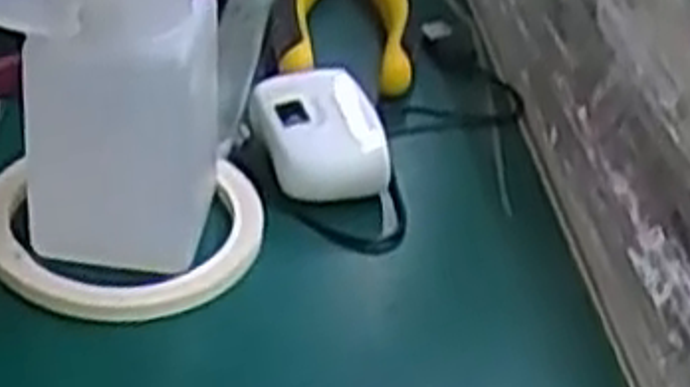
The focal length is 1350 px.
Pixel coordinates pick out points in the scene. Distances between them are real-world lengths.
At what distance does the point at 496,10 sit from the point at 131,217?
0.20m

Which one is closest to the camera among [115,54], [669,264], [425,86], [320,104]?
[115,54]

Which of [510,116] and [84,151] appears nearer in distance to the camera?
[84,151]

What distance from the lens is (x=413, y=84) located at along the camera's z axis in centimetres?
52.8

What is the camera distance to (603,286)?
44.9 centimetres

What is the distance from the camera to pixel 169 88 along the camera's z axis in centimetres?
40.4

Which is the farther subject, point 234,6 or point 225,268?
point 234,6

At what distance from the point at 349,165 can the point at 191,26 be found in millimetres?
86

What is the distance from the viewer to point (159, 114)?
0.42 metres

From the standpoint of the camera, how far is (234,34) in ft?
1.81

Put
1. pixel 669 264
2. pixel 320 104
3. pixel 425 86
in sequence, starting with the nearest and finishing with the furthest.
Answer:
pixel 669 264, pixel 320 104, pixel 425 86

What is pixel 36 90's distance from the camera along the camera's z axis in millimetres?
393

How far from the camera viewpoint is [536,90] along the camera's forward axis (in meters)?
0.55

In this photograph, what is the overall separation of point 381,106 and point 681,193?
0.14 meters

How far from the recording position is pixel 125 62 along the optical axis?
38.8cm

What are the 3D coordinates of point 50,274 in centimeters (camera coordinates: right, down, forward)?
(-9.1, 2.5, 41.6)

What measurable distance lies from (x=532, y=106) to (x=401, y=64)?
0.188 feet

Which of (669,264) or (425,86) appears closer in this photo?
(669,264)

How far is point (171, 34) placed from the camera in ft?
1.27

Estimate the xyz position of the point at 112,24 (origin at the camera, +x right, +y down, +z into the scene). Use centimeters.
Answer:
(-6.5, -4.7, 37.8)

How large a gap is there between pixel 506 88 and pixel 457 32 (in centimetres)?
4.7

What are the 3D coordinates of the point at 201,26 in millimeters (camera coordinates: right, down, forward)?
(-43, -50, 406)

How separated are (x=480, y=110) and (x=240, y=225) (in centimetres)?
12.8
